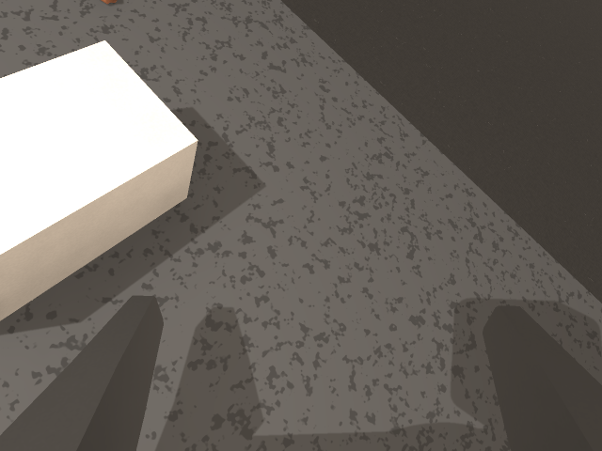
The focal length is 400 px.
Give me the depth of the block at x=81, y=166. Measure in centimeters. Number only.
11.6
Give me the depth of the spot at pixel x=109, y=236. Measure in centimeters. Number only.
14.1
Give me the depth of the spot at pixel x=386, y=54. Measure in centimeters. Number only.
168.6
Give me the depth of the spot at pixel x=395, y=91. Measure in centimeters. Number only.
161.1
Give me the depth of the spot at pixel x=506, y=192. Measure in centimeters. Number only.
159.5
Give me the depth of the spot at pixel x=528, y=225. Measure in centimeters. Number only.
155.9
